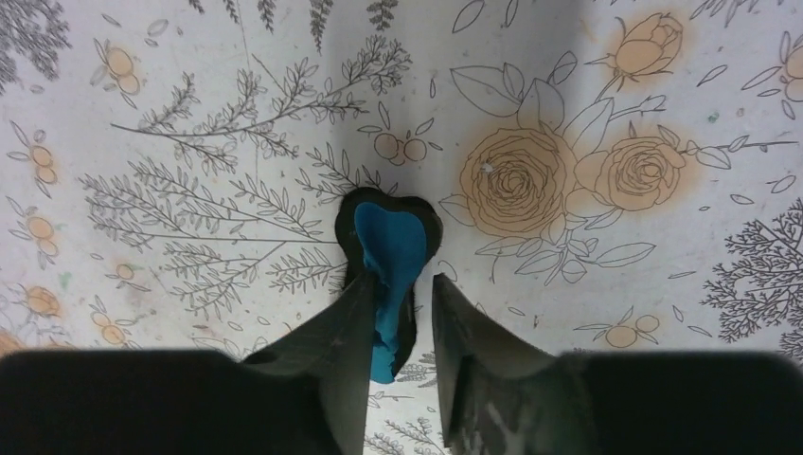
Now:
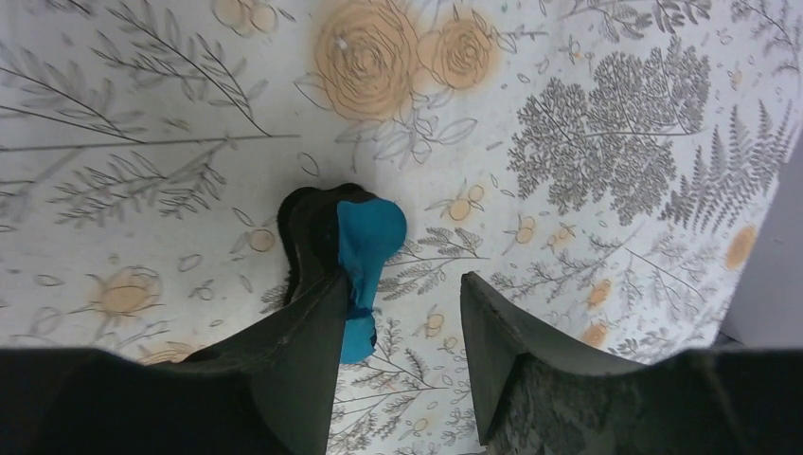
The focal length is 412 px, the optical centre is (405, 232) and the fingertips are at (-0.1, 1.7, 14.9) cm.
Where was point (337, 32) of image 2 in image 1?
[484, 158]
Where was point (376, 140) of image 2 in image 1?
[519, 256]
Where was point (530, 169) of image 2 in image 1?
[745, 308]
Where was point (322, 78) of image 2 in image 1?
[465, 198]
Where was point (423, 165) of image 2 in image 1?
[575, 285]
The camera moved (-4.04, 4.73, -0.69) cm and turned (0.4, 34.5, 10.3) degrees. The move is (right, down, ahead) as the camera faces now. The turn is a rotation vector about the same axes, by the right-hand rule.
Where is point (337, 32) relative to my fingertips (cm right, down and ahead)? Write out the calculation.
Match in image 1: (484, 158)
Lens distortion: small
With the camera's turn undone = (484, 158) rotated by (-0.4, -34.5, -10.3) degrees = (210, 165)
Disparity in y = 165 - 32 = 133 px
Pixels from centre = 165 - 232 = -67 px
Depth = (focal length × move down - pixels from centre × move ahead) / disparity = (412 × 4.73 - (-67) × (-0.69)) / 133 = (1948.76 - 46.23) / 133 = 1902.53 / 133 = 14.3 cm
Right of the camera = (x - centre x) × depth / focal length = (337 - 405) × 14.3 / 412 = -2.4 cm
Down from the camera = (y - centre y) × depth / focal length = (32 - 232) × 14.3 / 412 = -6.9 cm
Offset = (right, down, depth) - fingertips = (-2.4, -6.9, 14.3) - (-0.1, 1.7, 14.9) = (-2.3, -8.6, -0.6) cm
Between the fingers? no
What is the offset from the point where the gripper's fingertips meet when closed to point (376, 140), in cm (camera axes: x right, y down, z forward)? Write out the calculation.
Match in image 1: (519, 256)
Lens distortion: small
With the camera's turn undone = (519, 256) rotated by (-0.4, -34.5, -10.3) degrees = (267, 261)
Disparity in y = 261 - 140 = 121 px
Pixels from centre = 261 - 232 = 29 px
Depth = (focal length × move down - pixels from centre × move ahead) / disparity = (412 × 4.73 - 29 × (-0.69)) / 121 = (1948.76 - (-20.01)) / 121 = 1968.77 / 121 = 16.3 cm
Right of the camera = (x - centre x) × depth / focal length = (376 - 405) × 16.3 / 412 = -1.1 cm
Down from the camera = (y - centre y) × depth / focal length = (140 - 232) × 16.3 / 412 = -3.6 cm
Offset = (right, down, depth) - fingertips = (-1.1, -3.6, 16.3) - (-0.1, 1.7, 14.9) = (-1.0, -5.3, 1.4) cm
Between the fingers? no
